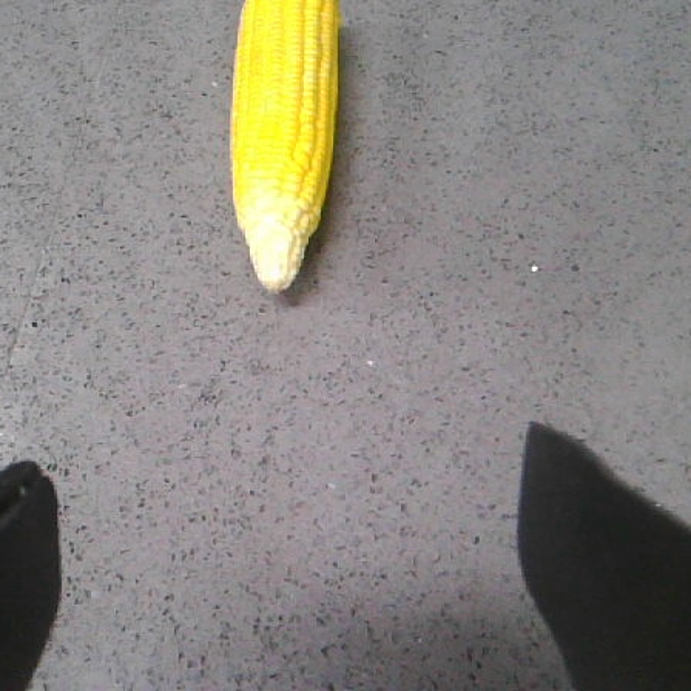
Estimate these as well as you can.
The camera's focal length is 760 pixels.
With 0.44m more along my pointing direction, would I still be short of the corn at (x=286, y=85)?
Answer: No
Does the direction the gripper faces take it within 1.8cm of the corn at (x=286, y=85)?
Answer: No
